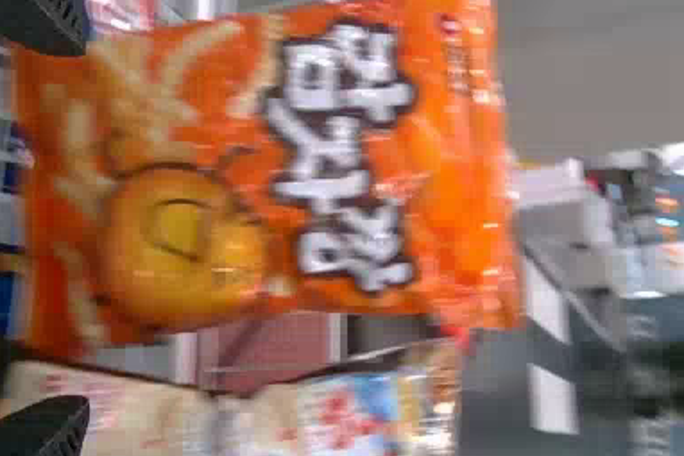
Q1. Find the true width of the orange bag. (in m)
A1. 0.130

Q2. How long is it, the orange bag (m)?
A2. 0.216

